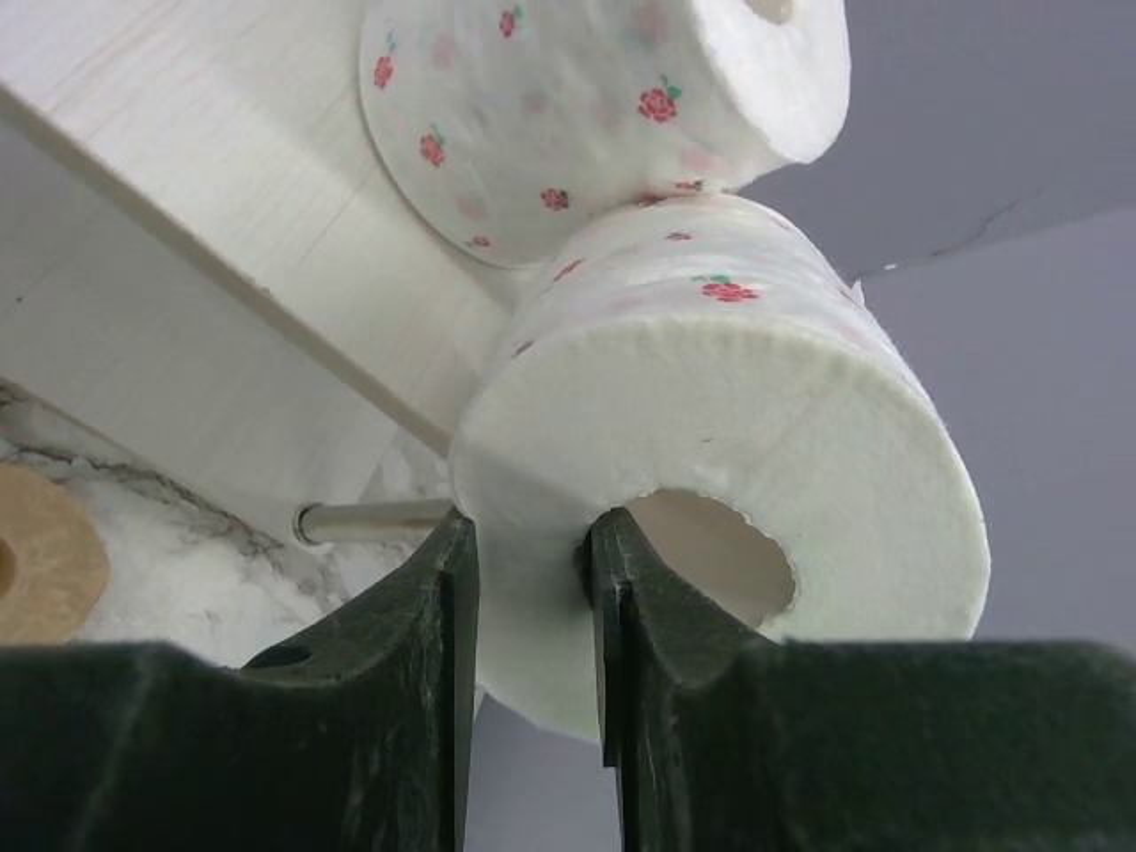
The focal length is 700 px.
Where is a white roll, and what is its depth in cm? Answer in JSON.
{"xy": [693, 362], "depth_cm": 11.1}
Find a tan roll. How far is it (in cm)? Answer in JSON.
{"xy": [54, 554], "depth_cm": 34.7}
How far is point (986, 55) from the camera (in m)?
0.48
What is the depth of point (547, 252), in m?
0.24
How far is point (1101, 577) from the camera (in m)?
0.42
